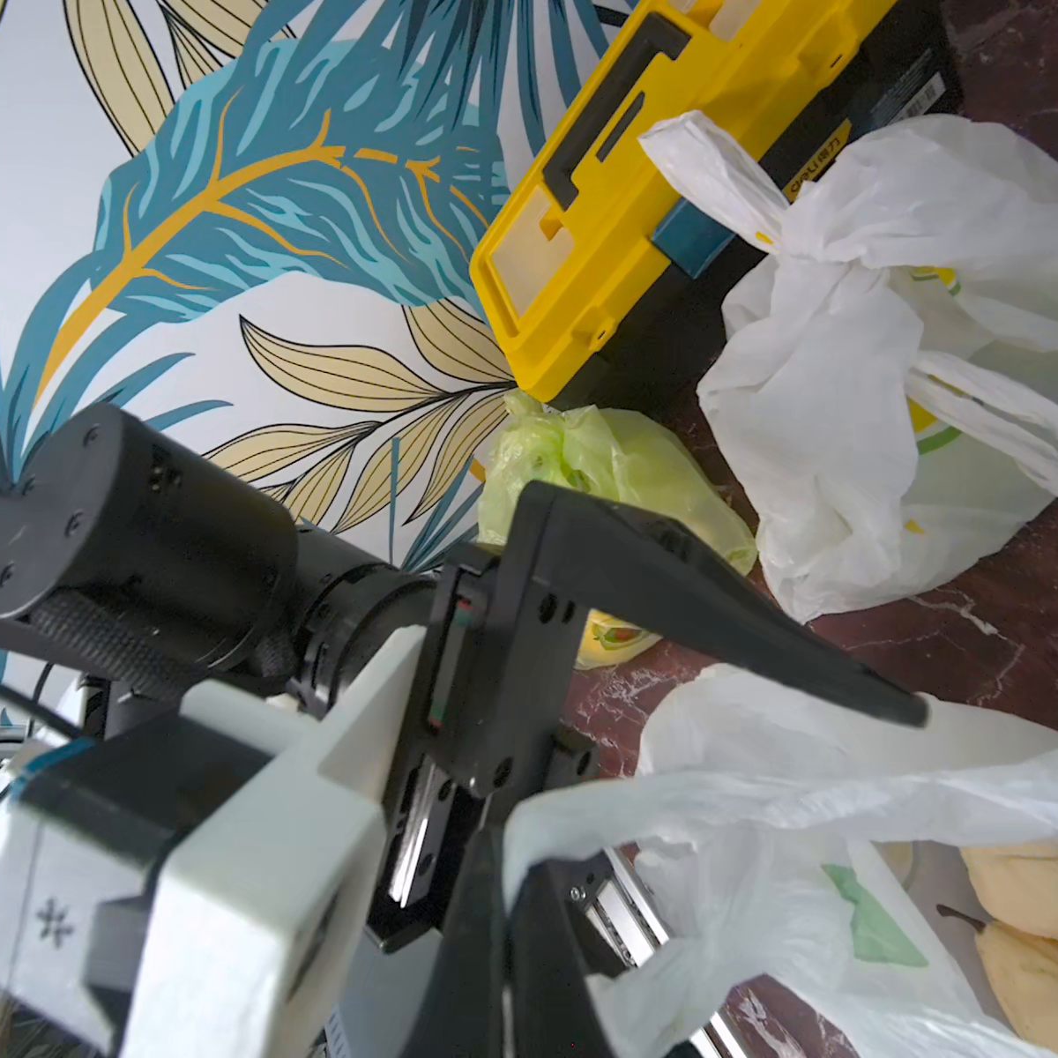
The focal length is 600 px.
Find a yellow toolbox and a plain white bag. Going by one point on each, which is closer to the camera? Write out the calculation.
Yellow toolbox: pixel (606, 270), depth ≈ 43.8 cm
Plain white bag: pixel (964, 280), depth ≈ 28.8 cm
Comparison: 28.8 < 43.8
Closer to the camera: plain white bag
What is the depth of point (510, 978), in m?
0.070
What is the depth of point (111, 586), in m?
0.150
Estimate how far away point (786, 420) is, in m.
0.312
